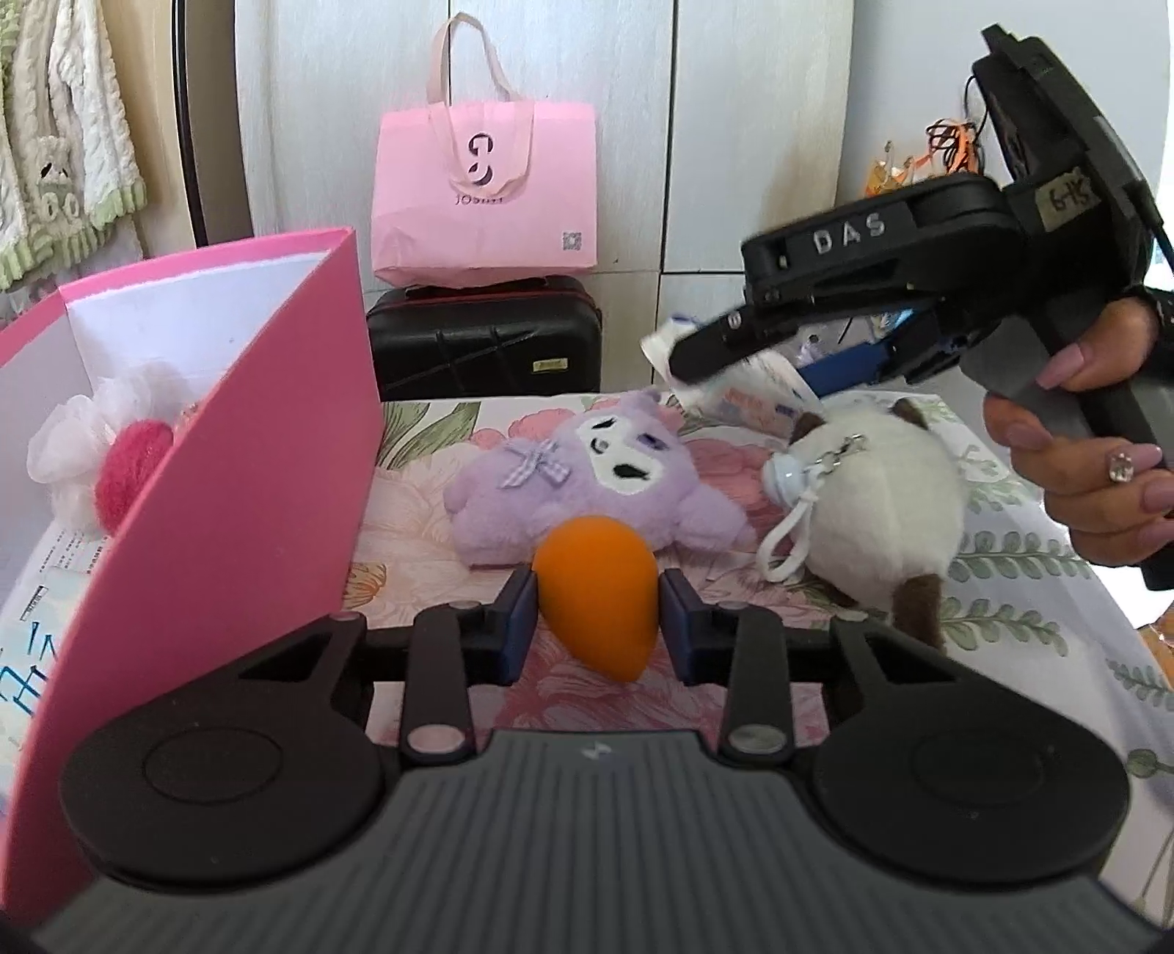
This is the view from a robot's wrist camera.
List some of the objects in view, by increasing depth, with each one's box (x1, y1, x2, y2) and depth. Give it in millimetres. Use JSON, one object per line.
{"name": "pink box", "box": [0, 230, 382, 925], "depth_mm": 113}
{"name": "white plush toy", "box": [758, 399, 966, 648], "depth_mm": 165}
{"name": "purple plush toy", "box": [444, 391, 754, 567], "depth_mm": 208}
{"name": "white plastic packet", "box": [641, 316, 823, 440], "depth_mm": 217}
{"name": "pink tote bag", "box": [371, 12, 597, 288], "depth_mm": 680}
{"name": "black suitcase", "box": [367, 277, 602, 401], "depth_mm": 719}

